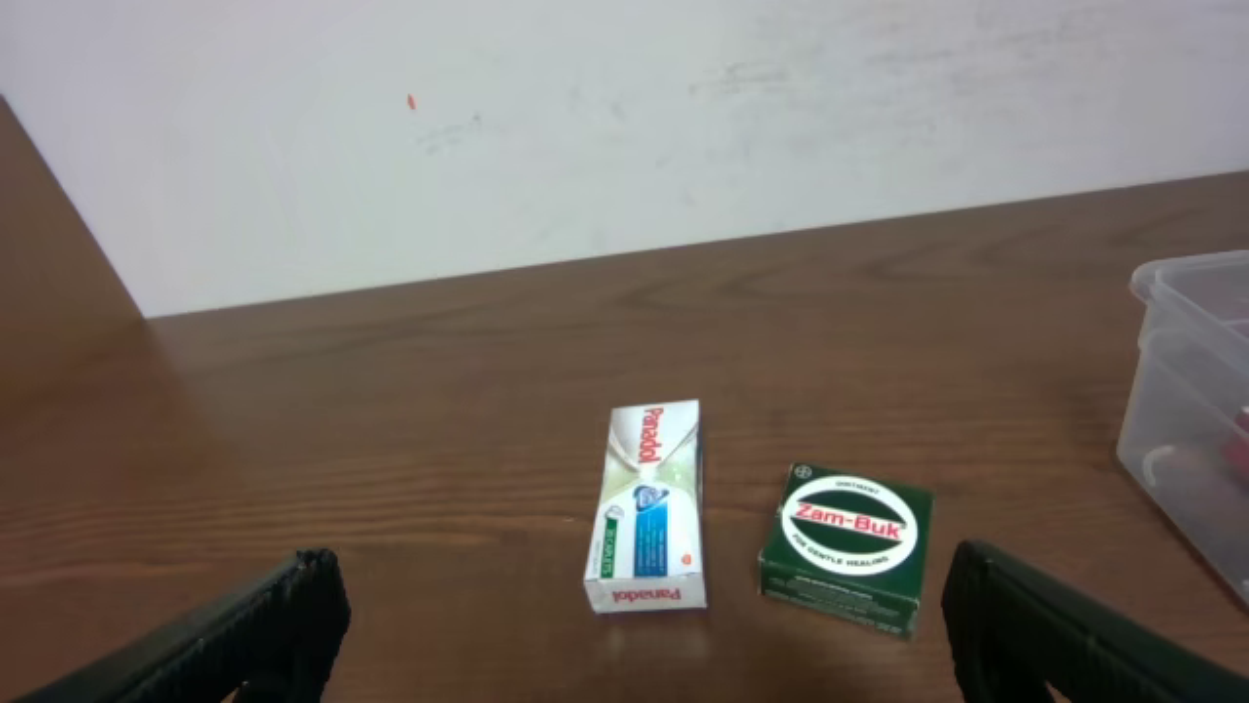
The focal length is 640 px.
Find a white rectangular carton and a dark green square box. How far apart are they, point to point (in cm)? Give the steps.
White rectangular carton: at (644, 565), depth: about 26.8 cm
Dark green square box: at (847, 539), depth: about 26.5 cm
Difference in the image plane: about 8.6 cm
Depth difference = 26.8 - 26.5 = 0.3 cm
Total distance = sqrt(difference in the image plane^2 + depth difference^2) = sqrt(8.6^2 + 0.3^2) = 8.6 cm
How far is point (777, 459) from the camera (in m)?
0.346
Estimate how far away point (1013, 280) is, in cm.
46.7
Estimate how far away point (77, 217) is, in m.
0.596
